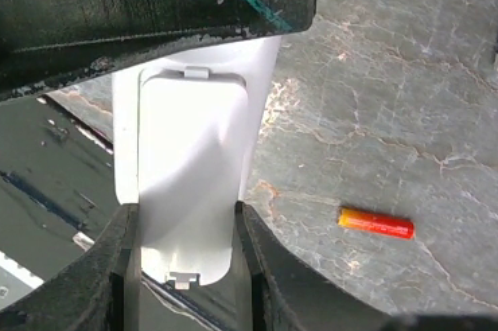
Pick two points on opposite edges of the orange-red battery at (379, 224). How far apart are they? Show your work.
Real size ≈ 4.4 cm
Edges: (339, 216), (414, 231)
Apparent size = √((414 - 339)² + (231 - 216)²) = 76 px
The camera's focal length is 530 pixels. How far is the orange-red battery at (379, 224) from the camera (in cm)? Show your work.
Distance = focal length × real size / apparent size = 530 × 4.4 / 76 = 30.7 cm
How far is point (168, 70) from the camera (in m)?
0.126
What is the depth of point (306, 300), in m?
0.082
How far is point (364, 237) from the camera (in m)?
0.317
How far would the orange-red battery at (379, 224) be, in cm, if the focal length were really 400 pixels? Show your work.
Distance = focal length × real size / apparent size = 400 × 4.4 / 76 = 23.2 cm
